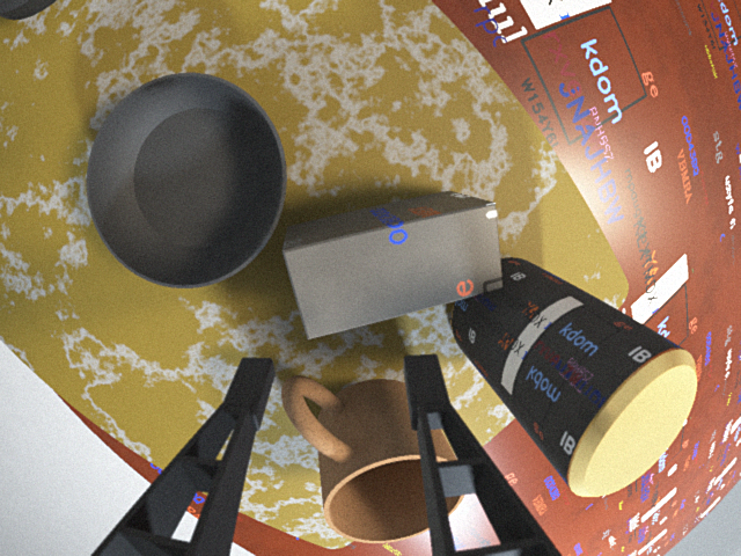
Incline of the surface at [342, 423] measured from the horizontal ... 90°
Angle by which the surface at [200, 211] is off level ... 0°
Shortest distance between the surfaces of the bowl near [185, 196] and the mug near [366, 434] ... 6 centimetres
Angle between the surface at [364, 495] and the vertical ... 0°
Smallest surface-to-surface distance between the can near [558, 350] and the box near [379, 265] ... 1 centimetre
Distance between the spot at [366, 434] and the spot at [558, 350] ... 10 centimetres
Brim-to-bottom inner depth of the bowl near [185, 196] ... 3 centimetres
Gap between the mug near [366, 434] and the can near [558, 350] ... 4 centimetres
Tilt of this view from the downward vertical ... 21°
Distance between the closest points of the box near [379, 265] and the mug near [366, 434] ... 3 centimetres
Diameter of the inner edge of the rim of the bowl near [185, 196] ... 8 centimetres
